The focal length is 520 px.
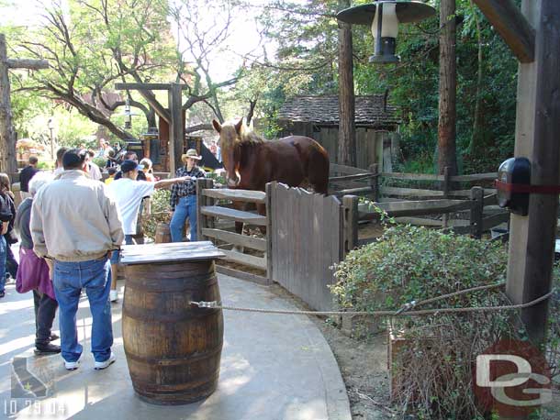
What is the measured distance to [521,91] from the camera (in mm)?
3309

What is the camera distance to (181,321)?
3.67 meters

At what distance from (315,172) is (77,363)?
685 cm

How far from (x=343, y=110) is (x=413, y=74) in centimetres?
564

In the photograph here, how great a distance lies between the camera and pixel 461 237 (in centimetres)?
396

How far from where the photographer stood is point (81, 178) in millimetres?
4230

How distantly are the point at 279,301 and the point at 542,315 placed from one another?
11.6ft

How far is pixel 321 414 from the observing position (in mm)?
3656

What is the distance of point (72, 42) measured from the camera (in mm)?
21375

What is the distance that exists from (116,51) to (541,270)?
20630mm

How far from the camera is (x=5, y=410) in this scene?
12.1 ft

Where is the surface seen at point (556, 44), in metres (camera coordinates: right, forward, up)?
(1.64, 3.10, 0.98)

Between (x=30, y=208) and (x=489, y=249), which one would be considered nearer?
(x=489, y=249)

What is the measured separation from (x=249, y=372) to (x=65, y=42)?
2013cm

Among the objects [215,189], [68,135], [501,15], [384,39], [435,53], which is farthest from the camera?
[68,135]

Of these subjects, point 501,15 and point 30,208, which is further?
point 30,208

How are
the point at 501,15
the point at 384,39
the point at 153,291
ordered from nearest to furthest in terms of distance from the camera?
1. the point at 501,15
2. the point at 153,291
3. the point at 384,39

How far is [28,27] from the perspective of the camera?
20.8 metres

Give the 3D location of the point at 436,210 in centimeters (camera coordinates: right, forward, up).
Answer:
(178, 596, -1)

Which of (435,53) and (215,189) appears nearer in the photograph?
(215,189)

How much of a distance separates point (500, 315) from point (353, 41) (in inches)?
659

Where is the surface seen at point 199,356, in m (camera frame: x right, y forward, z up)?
(-0.57, 3.75, -1.05)

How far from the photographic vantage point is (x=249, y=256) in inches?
288
